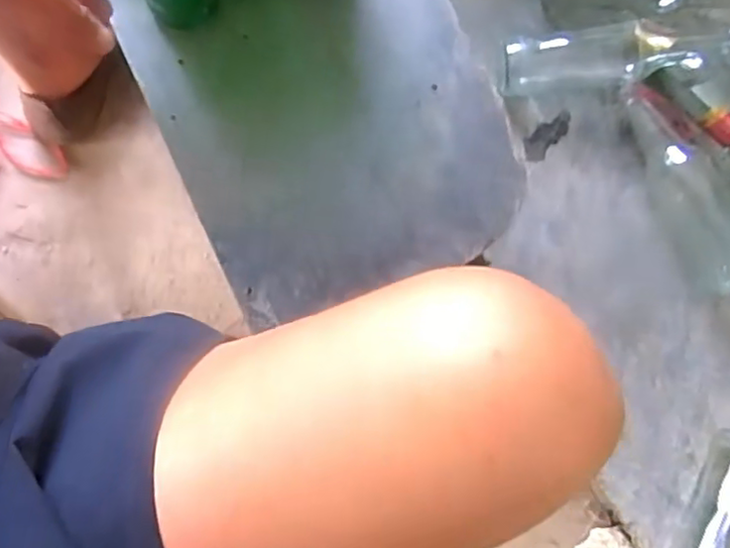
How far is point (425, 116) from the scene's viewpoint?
57.9cm

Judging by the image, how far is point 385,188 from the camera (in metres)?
0.553

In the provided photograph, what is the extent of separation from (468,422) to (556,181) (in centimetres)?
62.4

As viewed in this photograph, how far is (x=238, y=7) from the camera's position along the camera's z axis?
57.3 centimetres

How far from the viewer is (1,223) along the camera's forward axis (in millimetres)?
715

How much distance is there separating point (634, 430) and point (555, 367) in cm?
57.8

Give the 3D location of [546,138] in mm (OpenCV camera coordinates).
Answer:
(221, -168, 791)

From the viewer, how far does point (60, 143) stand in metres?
0.721

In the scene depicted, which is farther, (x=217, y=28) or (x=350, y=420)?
(x=217, y=28)

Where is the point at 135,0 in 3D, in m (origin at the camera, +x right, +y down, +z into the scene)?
(-0.211, -0.252, 0.558)

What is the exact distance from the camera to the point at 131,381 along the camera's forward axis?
302mm

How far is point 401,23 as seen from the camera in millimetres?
588

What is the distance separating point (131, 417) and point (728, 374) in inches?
28.73

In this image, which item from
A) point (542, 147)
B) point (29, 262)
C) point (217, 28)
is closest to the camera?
point (217, 28)

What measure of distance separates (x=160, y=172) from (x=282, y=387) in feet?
1.813

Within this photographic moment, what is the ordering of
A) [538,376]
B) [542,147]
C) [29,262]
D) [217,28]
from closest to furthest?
[538,376], [217,28], [29,262], [542,147]

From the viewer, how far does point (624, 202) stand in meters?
0.794

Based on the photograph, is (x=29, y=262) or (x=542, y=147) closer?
(x=29, y=262)

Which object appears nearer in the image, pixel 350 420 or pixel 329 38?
pixel 350 420

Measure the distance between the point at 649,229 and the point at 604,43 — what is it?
228mm

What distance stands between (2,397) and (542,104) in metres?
0.695

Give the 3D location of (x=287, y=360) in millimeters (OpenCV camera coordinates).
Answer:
(-33, 36, 262)

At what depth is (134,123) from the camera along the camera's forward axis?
0.749 meters
